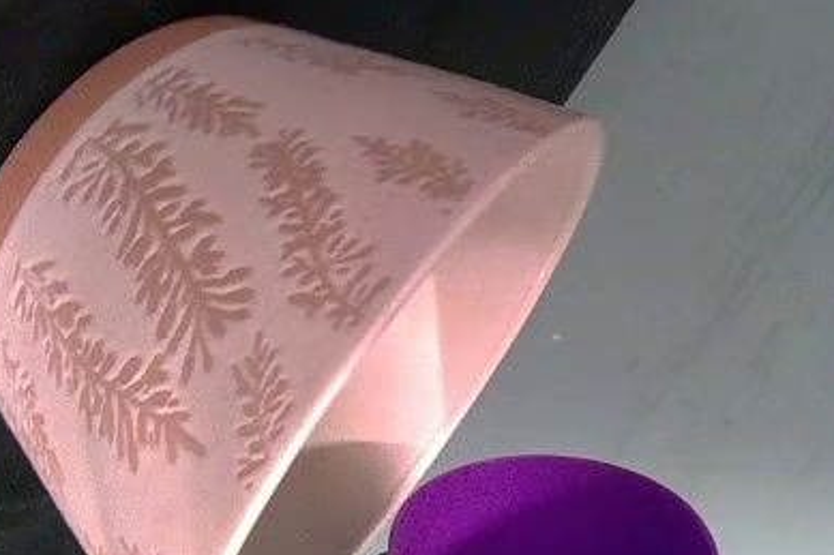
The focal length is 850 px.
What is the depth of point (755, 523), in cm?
70.2
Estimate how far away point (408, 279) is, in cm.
11.9
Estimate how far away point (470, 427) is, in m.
0.745
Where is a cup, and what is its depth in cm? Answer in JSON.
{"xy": [262, 253], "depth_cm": 12.5}
